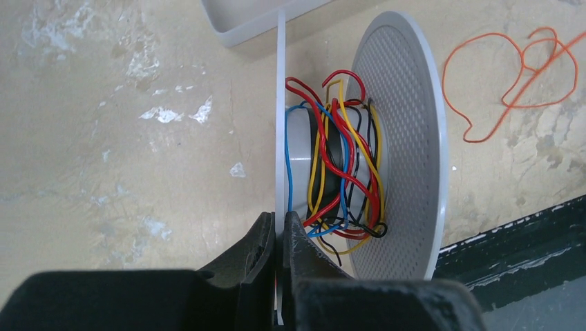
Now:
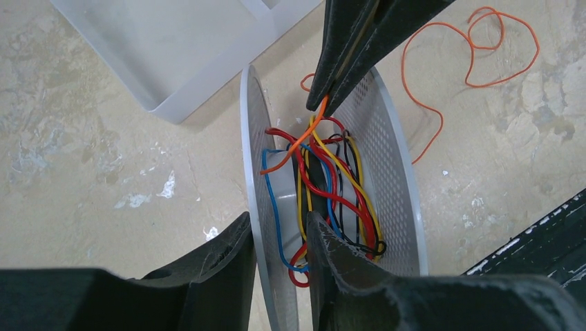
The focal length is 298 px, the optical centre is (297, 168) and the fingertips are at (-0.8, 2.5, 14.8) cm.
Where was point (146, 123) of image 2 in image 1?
[193, 35]
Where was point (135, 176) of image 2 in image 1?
[170, 90]
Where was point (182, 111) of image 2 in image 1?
[241, 38]
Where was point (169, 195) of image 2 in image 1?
[202, 120]
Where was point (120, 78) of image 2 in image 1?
out of view
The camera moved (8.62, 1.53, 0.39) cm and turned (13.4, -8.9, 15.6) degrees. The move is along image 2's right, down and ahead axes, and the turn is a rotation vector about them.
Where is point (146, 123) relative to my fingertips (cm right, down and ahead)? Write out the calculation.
Same point in image 1: (193, 35)
Lens distortion: small
With the camera's turn undone = (193, 35) rotated by (-13.4, 8.9, -15.6) degrees = (228, 138)
Disparity in x = 228 - 146 = 82 px
Pixels from centre = 228 - 297 = -69 px
Depth = (focal length · move right - pixels from centre · move ahead) / disparity = (298 · 8.62 - (-69) · 0.39) / 82 = (2568.76 - (-26.91)) / 82 = 2595.67 / 82 = 31.7 cm
Right of the camera ≈ -16.2 cm
Down from the camera ≈ -4.9 cm
From the fingertips = (right, down, depth) - fingertips = (-16.2, -4.9, 31.7) - (-0.8, 2.5, 14.8) = (-15.4, -7.4, 16.9) cm
If I closed now, would that point be between the fingertips? no
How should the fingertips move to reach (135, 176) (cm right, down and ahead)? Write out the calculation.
Same point in image 1: (170, 90)
Lens distortion: small
With the camera's turn undone = (170, 90) rotated by (-13.4, 8.9, -15.6) degrees = (217, 191)
Disparity in x = 217 - 135 = 82 px
Pixels from centre = 217 - 297 = -80 px
Depth = (focal length · move right - pixels from centre · move ahead) / disparity = (298 · 8.62 - (-80) · 0.39) / 82 = (2568.76 - (-31.2)) / 82 = 2599.96 / 82 = 31.7 cm
Right of the camera ≈ -17.4 cm
Down from the camera ≈ 0.8 cm
From the fingertips = (right, down, depth) - fingertips = (-17.4, 0.8, 31.7) - (-0.8, 2.5, 14.8) = (-16.6, -1.7, 16.9) cm
If I closed now, would that point be between the fingertips? no
